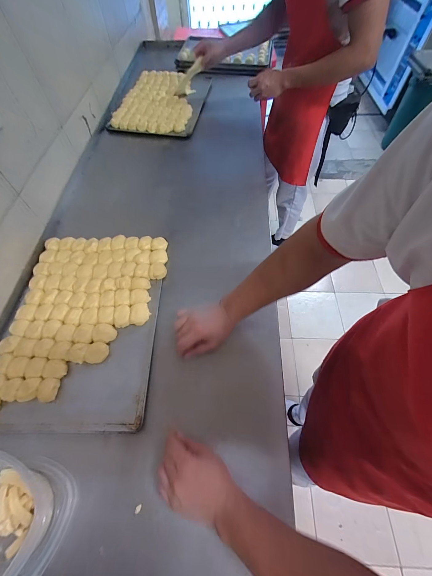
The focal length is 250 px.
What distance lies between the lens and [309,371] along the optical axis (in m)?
1.30

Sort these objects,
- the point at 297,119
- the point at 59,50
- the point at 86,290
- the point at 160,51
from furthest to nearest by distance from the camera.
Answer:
the point at 160,51 > the point at 59,50 > the point at 297,119 > the point at 86,290

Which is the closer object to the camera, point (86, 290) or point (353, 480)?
point (353, 480)

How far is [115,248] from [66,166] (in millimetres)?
410

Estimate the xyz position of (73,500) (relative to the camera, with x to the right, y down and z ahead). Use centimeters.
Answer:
(-23.0, 34.4, 40.0)

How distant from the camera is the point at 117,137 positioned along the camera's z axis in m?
0.96

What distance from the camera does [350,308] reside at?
62.47 inches

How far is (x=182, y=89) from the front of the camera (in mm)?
1085

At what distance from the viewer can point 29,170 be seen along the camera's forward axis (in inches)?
26.15

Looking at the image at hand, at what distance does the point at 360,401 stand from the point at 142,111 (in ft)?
3.93

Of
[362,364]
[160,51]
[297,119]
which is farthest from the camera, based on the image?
[160,51]

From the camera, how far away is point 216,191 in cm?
82.1

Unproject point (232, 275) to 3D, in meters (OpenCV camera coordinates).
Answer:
(0.042, -0.032, 0.630)

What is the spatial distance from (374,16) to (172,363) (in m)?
1.00

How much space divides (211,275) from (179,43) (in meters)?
1.53

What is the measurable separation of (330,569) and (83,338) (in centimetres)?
52.3

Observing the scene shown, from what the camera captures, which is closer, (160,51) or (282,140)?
(282,140)

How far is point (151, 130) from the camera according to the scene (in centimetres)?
94.6

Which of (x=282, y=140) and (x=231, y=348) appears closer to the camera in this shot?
(x=231, y=348)

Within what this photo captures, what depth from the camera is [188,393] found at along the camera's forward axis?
0.49m

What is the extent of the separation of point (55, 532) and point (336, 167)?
2.74 meters

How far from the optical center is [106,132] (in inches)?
38.25

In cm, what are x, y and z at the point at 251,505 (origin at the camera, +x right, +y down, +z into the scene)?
(5.0, 30.5, 34.7)
